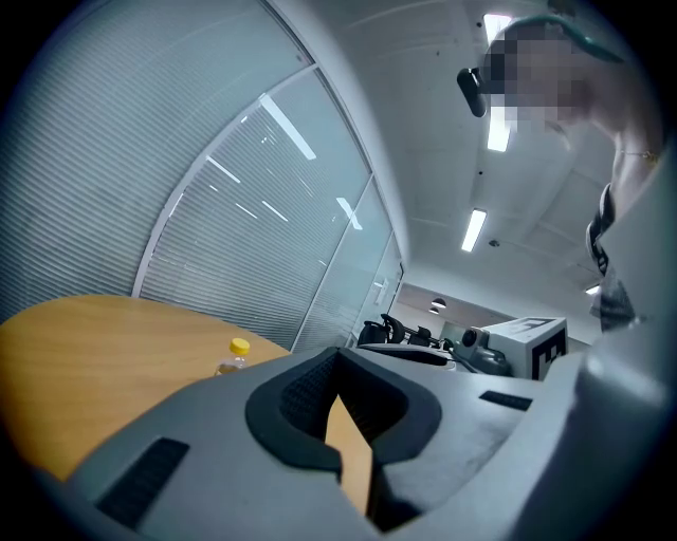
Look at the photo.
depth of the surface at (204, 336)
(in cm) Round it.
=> Estimated at 48 centimeters.
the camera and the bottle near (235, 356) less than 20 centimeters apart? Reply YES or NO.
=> NO
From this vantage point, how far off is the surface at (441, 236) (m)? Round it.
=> The depth is 3.32 meters.
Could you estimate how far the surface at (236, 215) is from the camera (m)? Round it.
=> Maybe 0.69 meters.
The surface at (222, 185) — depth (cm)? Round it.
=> I'd say 59 centimeters.
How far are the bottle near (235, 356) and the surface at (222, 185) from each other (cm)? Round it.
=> Around 72 centimeters, point to point.
